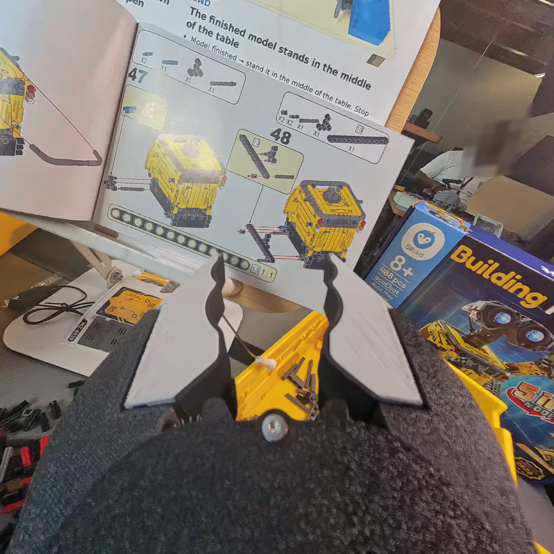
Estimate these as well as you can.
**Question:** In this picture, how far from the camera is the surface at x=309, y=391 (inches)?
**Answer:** 11.6

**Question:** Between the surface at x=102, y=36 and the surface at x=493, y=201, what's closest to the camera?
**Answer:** surface at x=102, y=36

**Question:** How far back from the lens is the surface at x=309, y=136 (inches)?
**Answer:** 5.8

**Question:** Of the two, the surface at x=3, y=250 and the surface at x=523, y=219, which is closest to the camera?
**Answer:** surface at x=3, y=250

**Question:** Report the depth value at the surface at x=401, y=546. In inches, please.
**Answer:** 1.5

